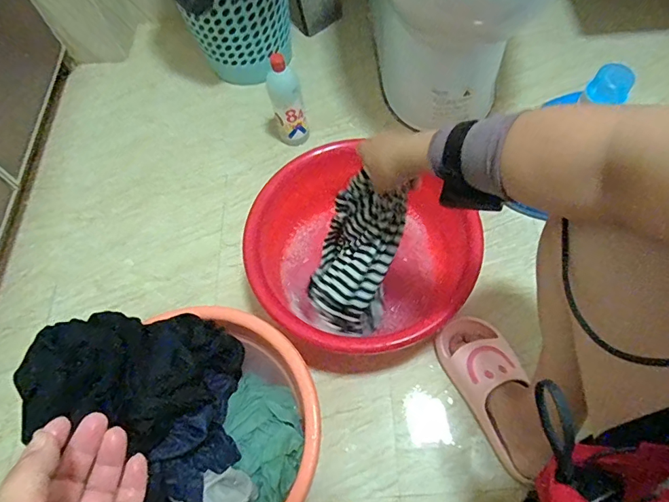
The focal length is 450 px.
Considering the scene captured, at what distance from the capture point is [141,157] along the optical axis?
94.4 cm

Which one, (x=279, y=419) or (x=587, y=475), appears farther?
(x=279, y=419)

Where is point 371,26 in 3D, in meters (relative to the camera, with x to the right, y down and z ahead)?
(0.089, -0.527, 1.052)

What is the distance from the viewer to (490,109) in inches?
37.01

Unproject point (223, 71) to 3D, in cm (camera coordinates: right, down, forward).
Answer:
(-23.8, -38.9, 99.3)

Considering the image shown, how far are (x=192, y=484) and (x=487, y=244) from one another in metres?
0.603

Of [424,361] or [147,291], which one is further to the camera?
[147,291]

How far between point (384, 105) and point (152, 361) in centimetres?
68.9

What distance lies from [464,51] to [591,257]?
48.7 cm

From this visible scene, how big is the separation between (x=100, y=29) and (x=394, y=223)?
812 millimetres

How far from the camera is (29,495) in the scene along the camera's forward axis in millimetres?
247

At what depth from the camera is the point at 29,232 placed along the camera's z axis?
0.890m

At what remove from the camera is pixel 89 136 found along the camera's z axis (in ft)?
3.229

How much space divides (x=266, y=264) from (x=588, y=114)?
50.0 centimetres

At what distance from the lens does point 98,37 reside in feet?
3.305

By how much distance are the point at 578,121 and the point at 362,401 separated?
1.720 feet

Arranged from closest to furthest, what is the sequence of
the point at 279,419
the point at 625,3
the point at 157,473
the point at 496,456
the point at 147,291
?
the point at 157,473 → the point at 279,419 → the point at 496,456 → the point at 147,291 → the point at 625,3

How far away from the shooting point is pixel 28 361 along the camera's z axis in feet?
1.913

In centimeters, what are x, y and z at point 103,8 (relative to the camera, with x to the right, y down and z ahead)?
(-47.7, -50.5, 96.9)

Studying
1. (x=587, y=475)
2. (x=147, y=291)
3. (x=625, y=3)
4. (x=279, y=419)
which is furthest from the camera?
(x=625, y=3)

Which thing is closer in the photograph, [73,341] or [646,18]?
[73,341]

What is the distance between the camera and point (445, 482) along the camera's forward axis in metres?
0.654

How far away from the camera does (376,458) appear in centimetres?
67.1
